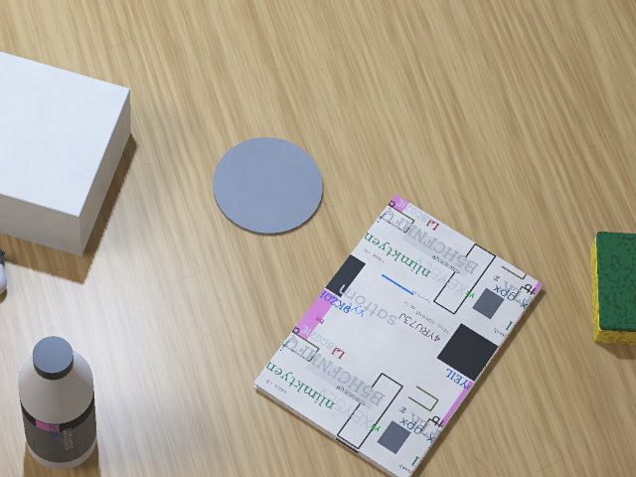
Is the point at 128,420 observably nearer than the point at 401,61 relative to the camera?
Yes

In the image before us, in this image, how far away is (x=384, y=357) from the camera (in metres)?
1.656

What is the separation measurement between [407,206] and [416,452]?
0.751ft

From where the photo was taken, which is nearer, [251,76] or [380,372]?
[380,372]

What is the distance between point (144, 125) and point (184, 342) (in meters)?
0.213

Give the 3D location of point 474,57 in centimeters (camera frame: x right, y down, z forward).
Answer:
(14.3, -16.5, 181.3)

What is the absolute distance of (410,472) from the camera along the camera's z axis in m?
1.609

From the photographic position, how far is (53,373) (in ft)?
4.803

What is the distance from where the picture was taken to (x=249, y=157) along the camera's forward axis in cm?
174.2

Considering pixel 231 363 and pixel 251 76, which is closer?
pixel 231 363

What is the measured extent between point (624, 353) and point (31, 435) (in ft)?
1.652

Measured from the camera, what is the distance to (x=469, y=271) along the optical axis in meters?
1.699

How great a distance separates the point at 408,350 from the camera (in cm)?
166.0

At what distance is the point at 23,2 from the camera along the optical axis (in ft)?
5.924

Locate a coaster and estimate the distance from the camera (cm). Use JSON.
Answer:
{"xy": [267, 186], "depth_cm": 173.0}

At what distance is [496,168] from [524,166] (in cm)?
2.5

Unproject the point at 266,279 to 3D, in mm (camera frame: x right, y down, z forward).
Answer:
(-44, 35, 1692)

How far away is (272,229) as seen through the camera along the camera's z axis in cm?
171.0
